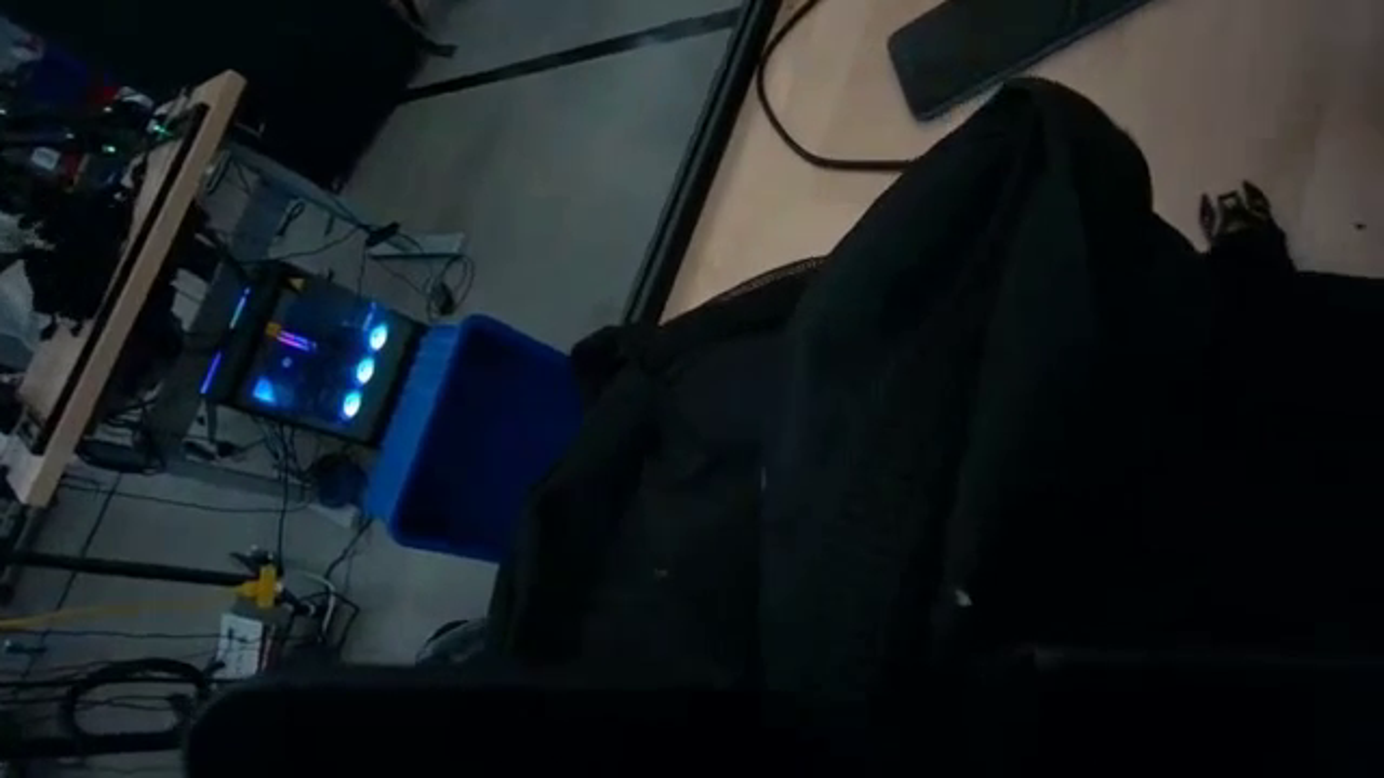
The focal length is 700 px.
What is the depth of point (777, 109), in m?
0.517
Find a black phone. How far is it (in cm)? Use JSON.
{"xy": [974, 42], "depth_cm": 42.7}
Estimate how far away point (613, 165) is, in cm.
223.4
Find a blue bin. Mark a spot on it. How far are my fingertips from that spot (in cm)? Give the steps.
Where the fingertips would meet: at (762, 518), depth ≈ 11.0 cm
Blue bin: at (487, 413), depth ≈ 142.1 cm
Forward = object depth - fingertip depth = 142.1 - 11.0 = 131.1 cm
Right of the fingertips ≈ -43.5 cm
Down from the fingertips ≈ 1.7 cm
Straight-line distance = √(forward² + right² + down²) = √(131.1² + (-43.5)² + 1.7²) = 138.1 cm
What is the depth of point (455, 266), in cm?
260.1
